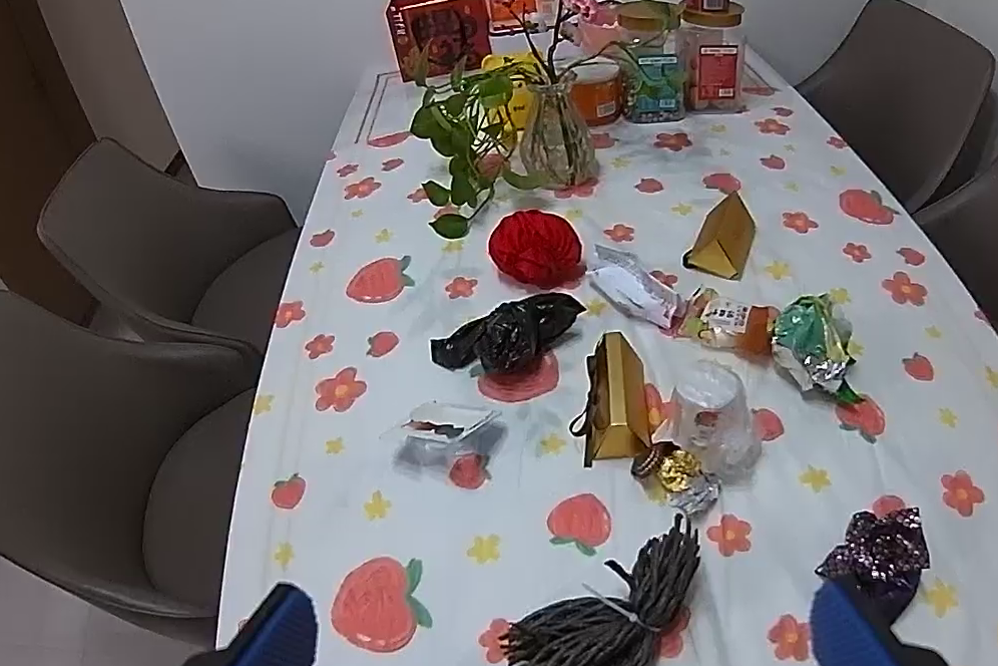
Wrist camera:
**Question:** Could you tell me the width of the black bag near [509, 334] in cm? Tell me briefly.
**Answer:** Looks like 6.6 centimeters.

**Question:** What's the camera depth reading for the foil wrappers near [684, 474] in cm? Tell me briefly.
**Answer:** It's 45.4 centimeters away.

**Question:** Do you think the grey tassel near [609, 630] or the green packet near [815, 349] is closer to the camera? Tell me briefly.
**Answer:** That would be the grey tassel.

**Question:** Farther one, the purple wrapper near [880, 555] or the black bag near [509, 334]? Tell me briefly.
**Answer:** The black bag is further away.

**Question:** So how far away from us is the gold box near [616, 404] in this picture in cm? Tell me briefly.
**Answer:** That's 47.4 centimeters.

